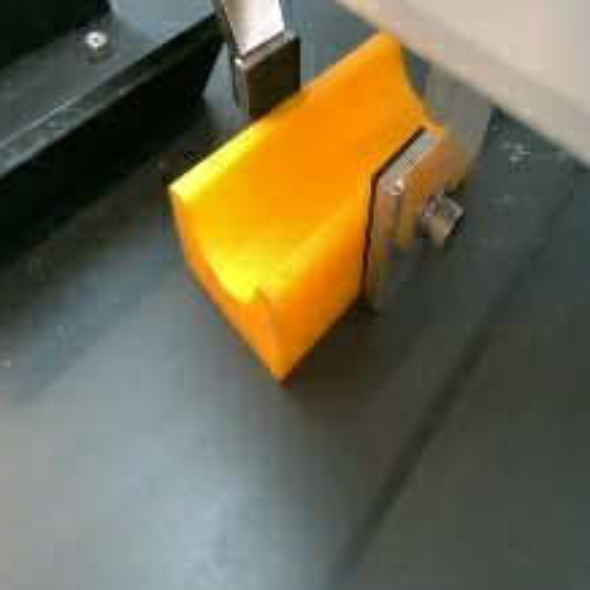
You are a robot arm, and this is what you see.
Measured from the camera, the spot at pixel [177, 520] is eleven centimetres away.
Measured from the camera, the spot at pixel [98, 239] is fifteen centimetres away.
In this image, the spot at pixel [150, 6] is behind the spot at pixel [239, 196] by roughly ten centimetres.
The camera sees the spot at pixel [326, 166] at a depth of fourteen centimetres.
